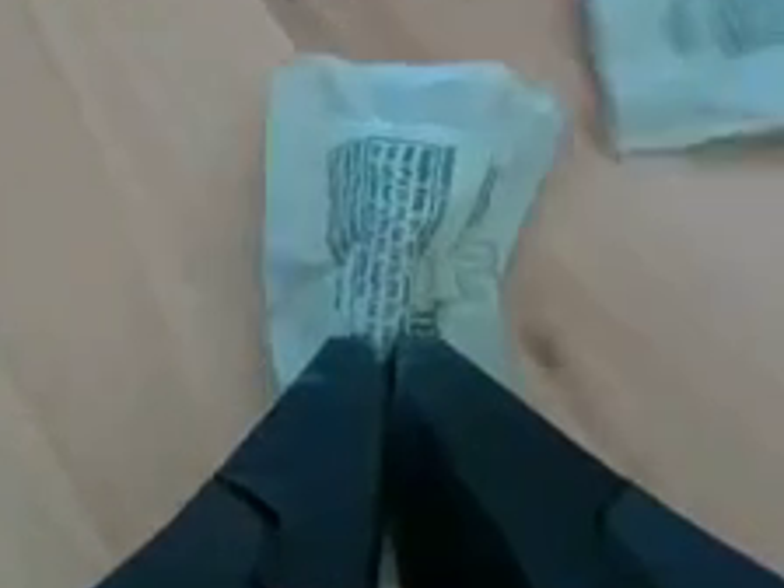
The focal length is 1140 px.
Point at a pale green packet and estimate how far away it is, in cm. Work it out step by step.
Pixel: (397, 201)
Edges: (265, 222), (523, 230)
Span in the image = sqrt((523 - 265)^2 + (230 - 222)^2) = 258 px
Physical span: about 2.8 cm
Distance = focal length * physical span / span in the image = 1140 * 2.8 / 258 = 12.4 cm
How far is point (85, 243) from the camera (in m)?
0.12
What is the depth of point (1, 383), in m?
0.12
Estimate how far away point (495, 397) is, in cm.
8.9
